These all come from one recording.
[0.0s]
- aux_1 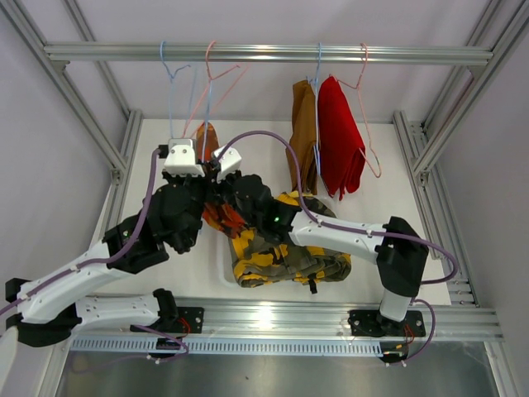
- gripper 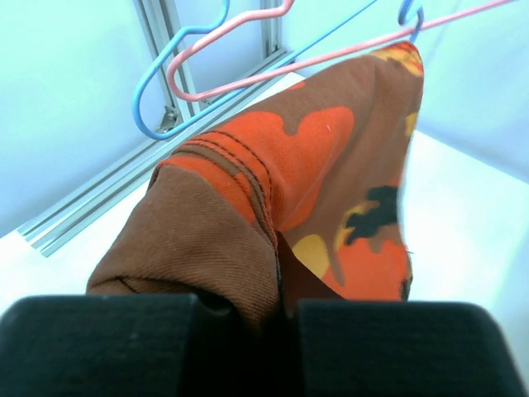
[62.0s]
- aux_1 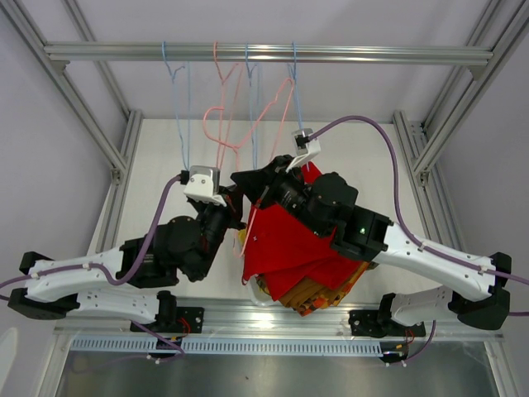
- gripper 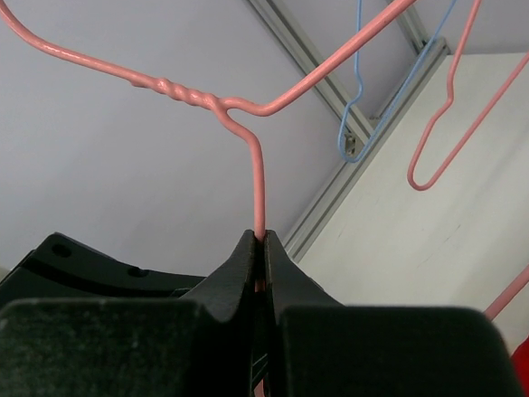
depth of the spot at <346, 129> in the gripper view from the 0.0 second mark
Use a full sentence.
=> The distance from the camera to the spot at <346, 129> in the gripper view from the 0.0 second mark comes out to 15.0 centimeters.
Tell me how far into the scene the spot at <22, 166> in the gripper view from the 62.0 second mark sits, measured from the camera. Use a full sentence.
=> From the look of it, the spot at <22, 166> in the gripper view from the 62.0 second mark is 52.7 centimeters from the camera.
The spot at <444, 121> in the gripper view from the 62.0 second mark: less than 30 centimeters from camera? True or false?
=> False
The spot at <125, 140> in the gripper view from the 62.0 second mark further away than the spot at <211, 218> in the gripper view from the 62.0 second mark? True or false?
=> False
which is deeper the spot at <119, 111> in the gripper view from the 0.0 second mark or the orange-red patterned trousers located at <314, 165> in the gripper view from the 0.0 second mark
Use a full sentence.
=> As for the spot at <119, 111> in the gripper view from the 0.0 second mark and the orange-red patterned trousers located at <314, 165> in the gripper view from the 0.0 second mark, the farther away is the spot at <119, 111> in the gripper view from the 0.0 second mark.
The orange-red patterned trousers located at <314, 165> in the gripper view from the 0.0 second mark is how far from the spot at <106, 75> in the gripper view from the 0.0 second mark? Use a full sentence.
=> The direct distance between the spot at <106, 75> in the gripper view from the 0.0 second mark and the orange-red patterned trousers located at <314, 165> in the gripper view from the 0.0 second mark works out to 46.0 centimeters.
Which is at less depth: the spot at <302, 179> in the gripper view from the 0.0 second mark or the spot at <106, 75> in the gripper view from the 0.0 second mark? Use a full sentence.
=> Comparing the spot at <302, 179> in the gripper view from the 0.0 second mark with the spot at <106, 75> in the gripper view from the 0.0 second mark, the nearer to the camera is the spot at <302, 179> in the gripper view from the 0.0 second mark.
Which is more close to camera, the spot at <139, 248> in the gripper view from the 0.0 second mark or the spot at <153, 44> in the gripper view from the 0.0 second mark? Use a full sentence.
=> Between the spot at <139, 248> in the gripper view from the 0.0 second mark and the spot at <153, 44> in the gripper view from the 0.0 second mark, the one that comes first in depth is the spot at <139, 248> in the gripper view from the 0.0 second mark.
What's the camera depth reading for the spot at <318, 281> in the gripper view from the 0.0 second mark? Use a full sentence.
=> Seen from the camera, the spot at <318, 281> in the gripper view from the 0.0 second mark lies at a depth of 8.9 centimeters.
